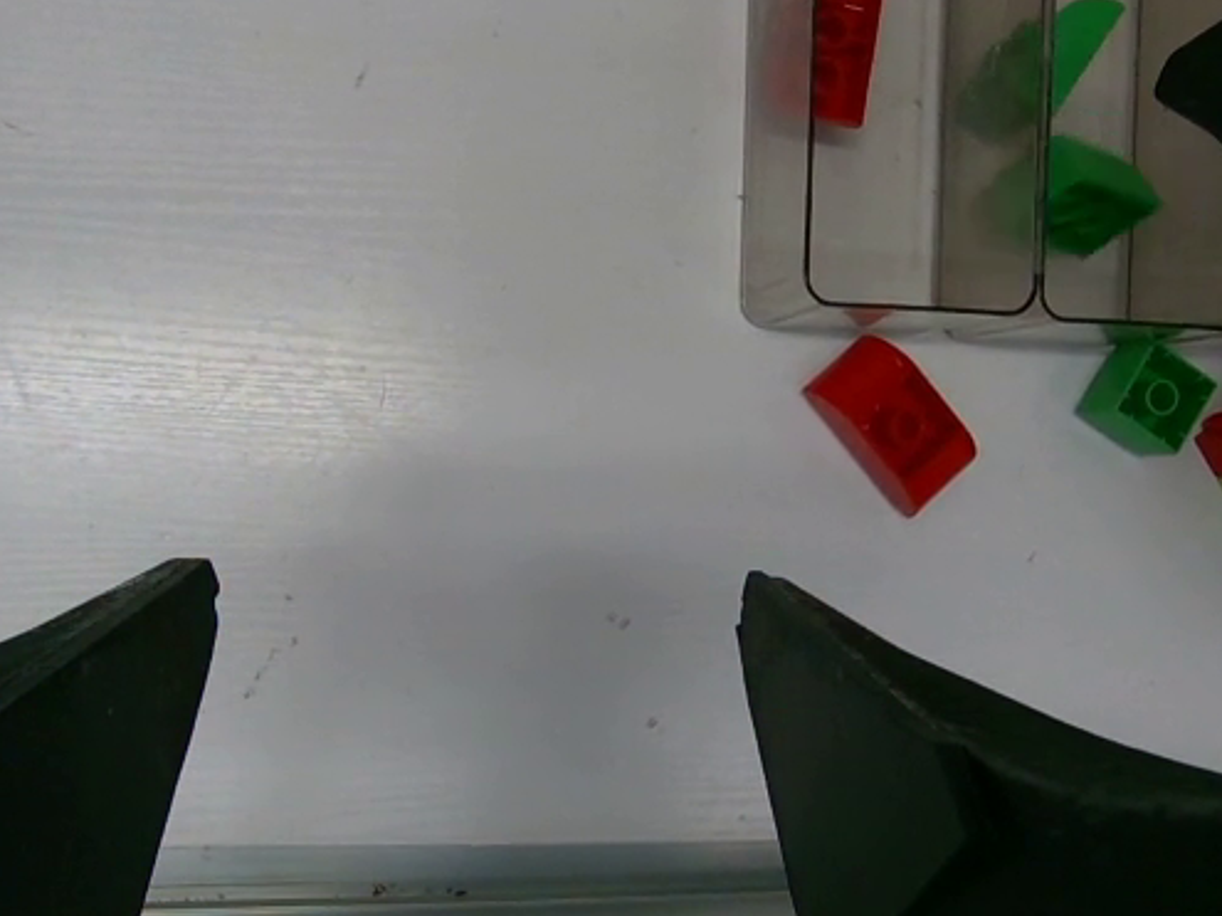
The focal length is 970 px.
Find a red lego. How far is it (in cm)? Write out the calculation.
Pixel: (875, 398)
Opposite edges: (840, 356), (945, 484)
Size in the image = √((945 - 840)² + (484 - 356)²) = 166 px
Actual size ≈ 5.9 cm
Depth = focal length · actual size / size in the image = 970 · 5.9 / 166 = 34.5 cm
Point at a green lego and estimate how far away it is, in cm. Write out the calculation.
Pixel: (1144, 398)
Opposite edges: (1103, 368), (1192, 427)
Size in the image = √((1192 - 1103)² + (427 - 368)²) = 107 px
Actual size ≈ 3.8 cm
Depth = focal length · actual size / size in the image = 970 · 3.8 / 107 = 34.4 cm
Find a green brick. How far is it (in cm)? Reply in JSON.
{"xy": [1099, 198], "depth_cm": 33.6}
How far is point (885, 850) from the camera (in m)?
0.091
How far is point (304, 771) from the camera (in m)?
0.340
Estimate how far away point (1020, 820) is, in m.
0.068
